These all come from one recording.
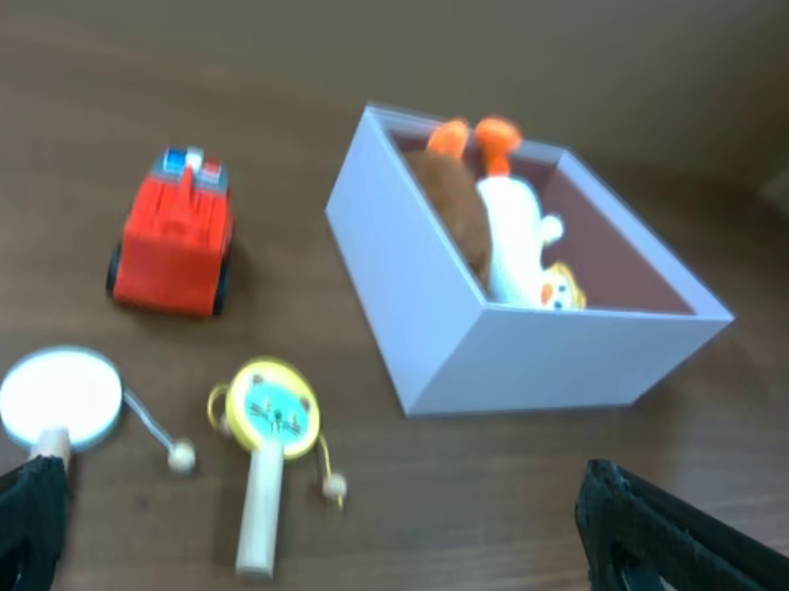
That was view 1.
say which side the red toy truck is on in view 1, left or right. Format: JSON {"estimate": "left"}
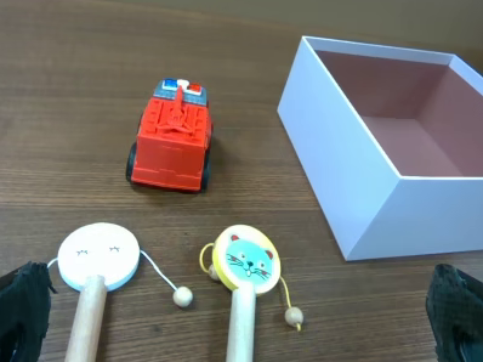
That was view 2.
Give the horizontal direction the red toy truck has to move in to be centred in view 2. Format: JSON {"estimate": "right"}
